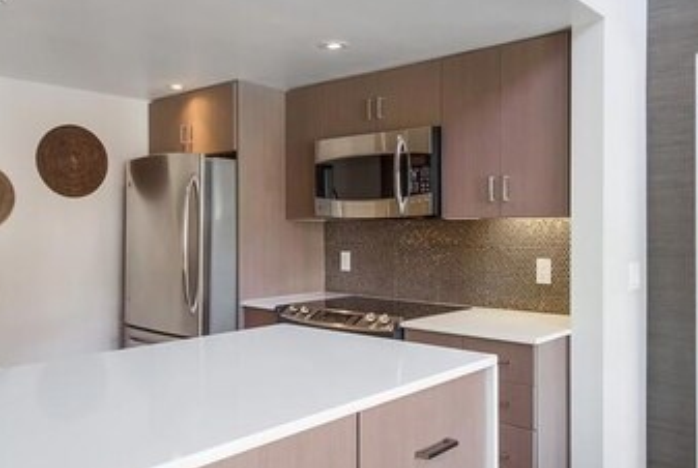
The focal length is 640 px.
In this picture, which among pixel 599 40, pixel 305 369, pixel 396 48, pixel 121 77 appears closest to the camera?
pixel 305 369

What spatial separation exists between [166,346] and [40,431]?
69cm

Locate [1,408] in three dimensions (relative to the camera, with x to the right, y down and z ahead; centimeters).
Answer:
(-65, 32, 117)

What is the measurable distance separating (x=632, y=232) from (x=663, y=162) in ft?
1.12

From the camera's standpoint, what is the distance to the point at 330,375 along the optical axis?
1449 mm

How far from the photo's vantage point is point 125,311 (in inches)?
159

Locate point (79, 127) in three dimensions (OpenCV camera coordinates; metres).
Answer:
(-1.65, -0.65, 3.87)

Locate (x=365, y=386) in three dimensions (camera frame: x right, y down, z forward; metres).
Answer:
(0.03, 0.32, 1.36)

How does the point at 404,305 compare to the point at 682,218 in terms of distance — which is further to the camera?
the point at 404,305

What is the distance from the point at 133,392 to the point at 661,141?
8.04 ft

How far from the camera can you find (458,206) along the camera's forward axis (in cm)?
309

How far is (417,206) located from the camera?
3.16 m

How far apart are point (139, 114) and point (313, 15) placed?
2.09 m

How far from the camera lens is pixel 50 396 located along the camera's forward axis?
1.26 meters

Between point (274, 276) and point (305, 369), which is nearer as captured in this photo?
point (305, 369)

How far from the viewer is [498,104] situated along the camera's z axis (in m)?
2.93

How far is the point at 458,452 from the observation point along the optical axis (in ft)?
5.12

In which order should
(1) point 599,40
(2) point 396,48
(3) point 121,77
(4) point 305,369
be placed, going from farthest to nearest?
1. (3) point 121,77
2. (2) point 396,48
3. (1) point 599,40
4. (4) point 305,369

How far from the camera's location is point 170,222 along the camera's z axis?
11.9 ft

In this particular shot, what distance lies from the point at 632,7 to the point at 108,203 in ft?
10.2

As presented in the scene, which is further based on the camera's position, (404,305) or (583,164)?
(404,305)

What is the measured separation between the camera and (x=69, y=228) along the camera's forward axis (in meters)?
3.85

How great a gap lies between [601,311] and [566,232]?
60 centimetres
